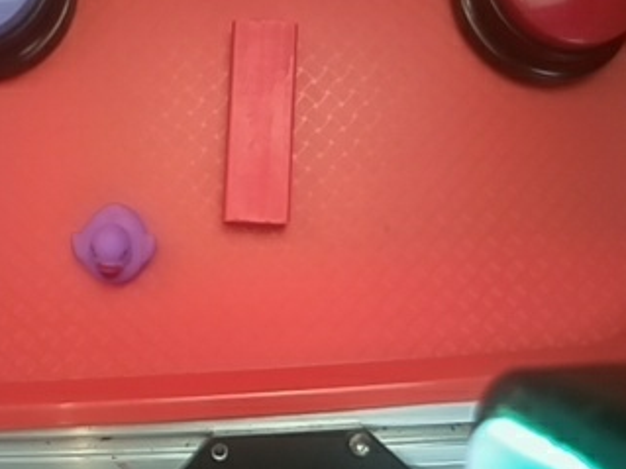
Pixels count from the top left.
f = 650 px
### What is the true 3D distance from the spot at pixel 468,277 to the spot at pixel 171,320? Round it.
13 centimeters.

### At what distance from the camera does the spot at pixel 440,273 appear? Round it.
30 centimeters.

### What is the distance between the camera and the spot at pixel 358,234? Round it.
29 centimeters.

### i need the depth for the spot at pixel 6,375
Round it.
27 centimeters.

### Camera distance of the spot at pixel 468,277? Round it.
30 centimeters.

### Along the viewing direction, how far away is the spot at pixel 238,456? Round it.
26 centimeters.

